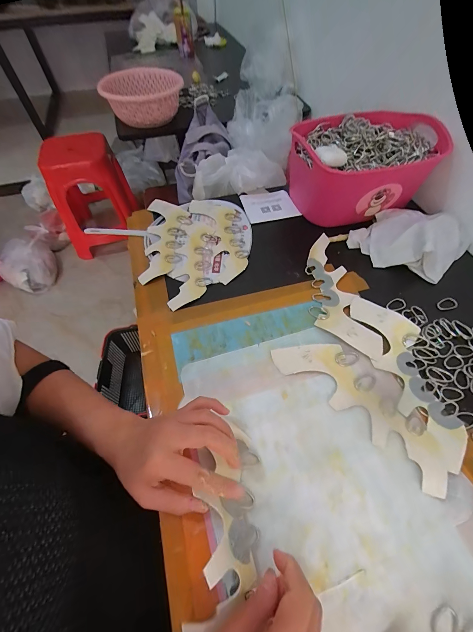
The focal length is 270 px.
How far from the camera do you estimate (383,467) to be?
0.301 meters

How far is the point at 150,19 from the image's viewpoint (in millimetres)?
1113

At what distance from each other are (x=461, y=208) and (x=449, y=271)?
5.65 inches

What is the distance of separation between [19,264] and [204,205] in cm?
128.4

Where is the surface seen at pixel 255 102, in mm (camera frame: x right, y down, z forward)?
(55, -616, 782)

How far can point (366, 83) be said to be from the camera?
107.6cm

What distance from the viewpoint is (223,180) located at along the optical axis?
0.588 meters

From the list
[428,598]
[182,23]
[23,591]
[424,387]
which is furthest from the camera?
[182,23]

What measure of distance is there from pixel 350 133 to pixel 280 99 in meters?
0.274

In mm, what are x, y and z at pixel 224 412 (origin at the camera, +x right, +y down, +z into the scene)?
(-13, 105, 296)

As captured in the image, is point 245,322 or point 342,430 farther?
point 245,322

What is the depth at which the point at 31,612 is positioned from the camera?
166 mm

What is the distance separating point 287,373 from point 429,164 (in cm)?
43.3

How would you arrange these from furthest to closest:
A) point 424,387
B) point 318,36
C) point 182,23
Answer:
point 182,23
point 318,36
point 424,387

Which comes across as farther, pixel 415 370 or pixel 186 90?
pixel 186 90

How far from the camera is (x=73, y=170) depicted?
1.230 meters

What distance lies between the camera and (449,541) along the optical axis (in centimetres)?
26.6

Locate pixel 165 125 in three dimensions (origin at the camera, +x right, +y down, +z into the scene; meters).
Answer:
(-0.209, -0.556, 0.791)

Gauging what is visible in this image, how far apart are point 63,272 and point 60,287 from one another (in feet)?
0.461

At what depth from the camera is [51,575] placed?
0.182m

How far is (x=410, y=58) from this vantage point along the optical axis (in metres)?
1.050

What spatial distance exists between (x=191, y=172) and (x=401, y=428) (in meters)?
0.619

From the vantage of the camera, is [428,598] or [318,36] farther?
[318,36]
